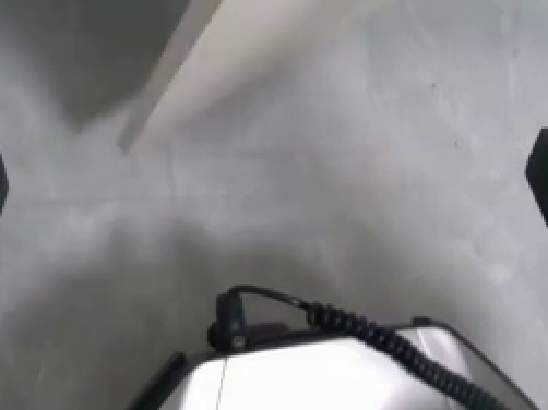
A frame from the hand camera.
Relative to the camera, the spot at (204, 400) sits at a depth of 583 millimetres.
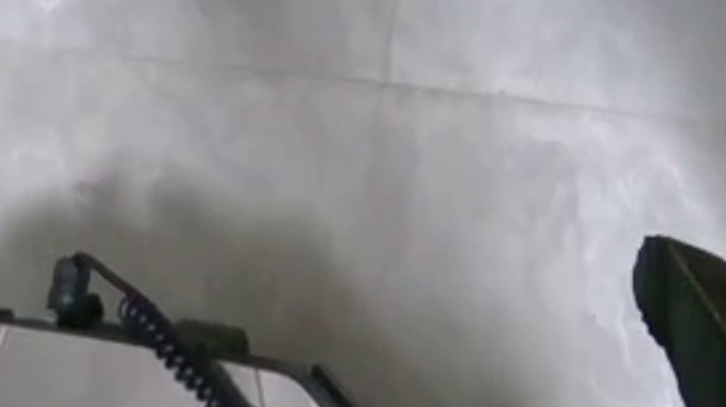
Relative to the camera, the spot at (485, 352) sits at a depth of 768 millimetres.
